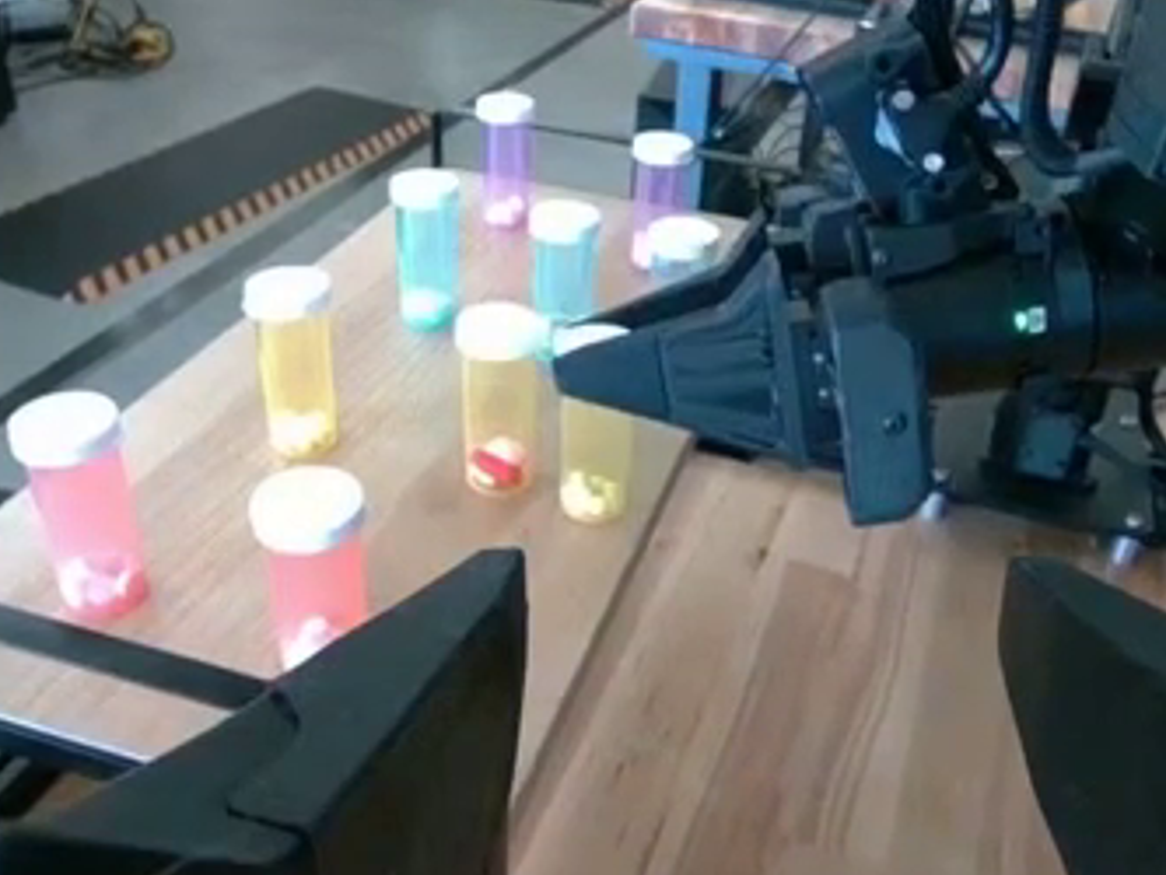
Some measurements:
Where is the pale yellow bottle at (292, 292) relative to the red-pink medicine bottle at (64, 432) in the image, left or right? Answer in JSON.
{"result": "right"}
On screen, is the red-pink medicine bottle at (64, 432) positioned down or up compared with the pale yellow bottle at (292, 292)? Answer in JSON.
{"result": "down"}
